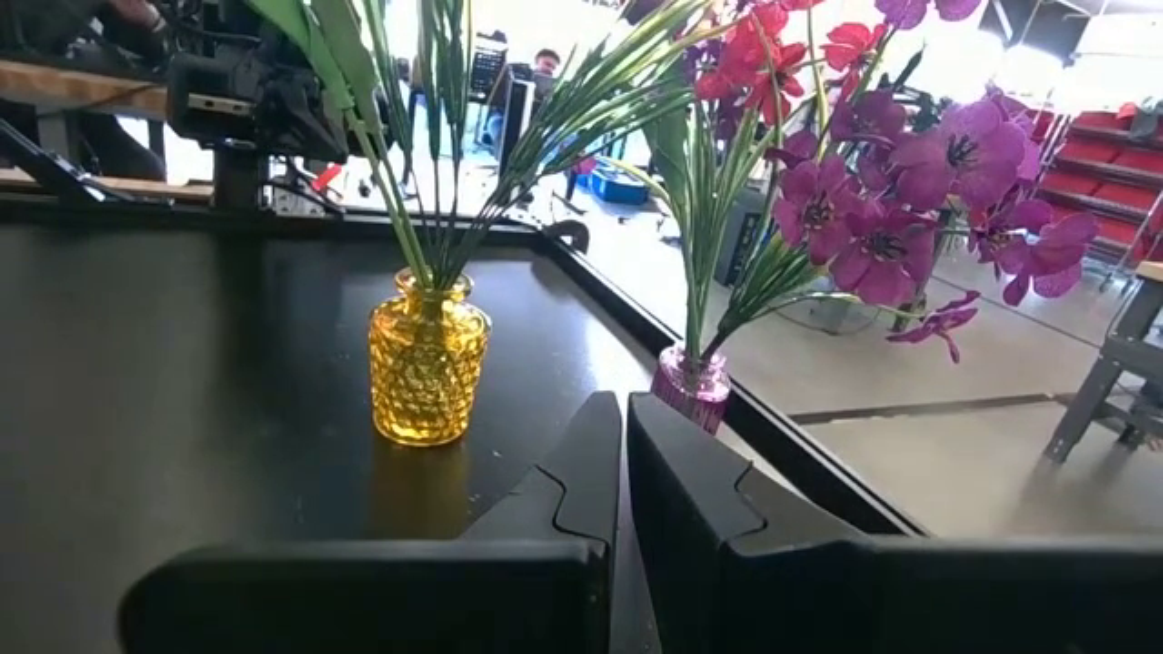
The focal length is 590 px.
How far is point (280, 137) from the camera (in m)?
0.50
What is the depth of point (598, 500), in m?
0.07
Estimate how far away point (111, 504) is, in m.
0.28
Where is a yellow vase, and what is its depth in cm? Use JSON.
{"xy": [429, 327], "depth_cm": 34.0}
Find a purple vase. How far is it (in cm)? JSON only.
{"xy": [693, 382], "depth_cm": 36.0}
